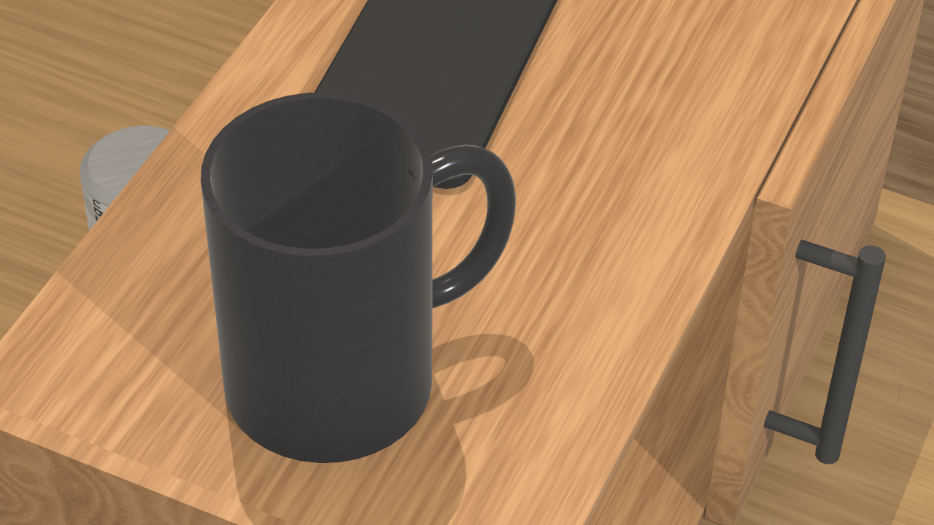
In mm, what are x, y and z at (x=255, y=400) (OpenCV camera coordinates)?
(-72, 47, 721)

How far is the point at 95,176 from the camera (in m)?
0.940

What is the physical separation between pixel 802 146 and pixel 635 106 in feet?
0.224

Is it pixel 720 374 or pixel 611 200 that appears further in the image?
pixel 720 374

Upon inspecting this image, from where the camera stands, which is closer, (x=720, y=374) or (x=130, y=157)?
(x=130, y=157)

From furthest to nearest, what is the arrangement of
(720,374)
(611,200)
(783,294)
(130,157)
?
1. (720,374)
2. (130,157)
3. (783,294)
4. (611,200)

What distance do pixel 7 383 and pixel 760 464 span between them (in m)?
0.386

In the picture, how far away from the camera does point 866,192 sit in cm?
103.3

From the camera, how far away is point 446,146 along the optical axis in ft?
2.720

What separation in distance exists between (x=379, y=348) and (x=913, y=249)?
48.1 centimetres

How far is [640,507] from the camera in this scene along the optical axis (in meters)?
0.977

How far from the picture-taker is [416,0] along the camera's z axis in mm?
888

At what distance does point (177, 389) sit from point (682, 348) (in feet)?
1.163

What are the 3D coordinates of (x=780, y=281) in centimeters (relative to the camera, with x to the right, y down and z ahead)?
(12.6, 0.7, 85.7)

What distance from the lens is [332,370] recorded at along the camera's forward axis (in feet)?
2.289

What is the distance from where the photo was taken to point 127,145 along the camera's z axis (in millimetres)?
954

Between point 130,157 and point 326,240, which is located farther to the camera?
point 130,157

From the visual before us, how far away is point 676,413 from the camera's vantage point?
101.5 centimetres

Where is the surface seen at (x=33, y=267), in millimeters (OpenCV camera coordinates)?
(-221, 2, 1084)

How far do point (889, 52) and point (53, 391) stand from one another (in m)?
0.406

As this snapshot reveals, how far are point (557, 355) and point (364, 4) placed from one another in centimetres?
20.8

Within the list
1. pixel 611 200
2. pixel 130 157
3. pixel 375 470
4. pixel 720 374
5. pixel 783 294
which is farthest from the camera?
pixel 720 374

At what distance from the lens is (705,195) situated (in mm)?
824
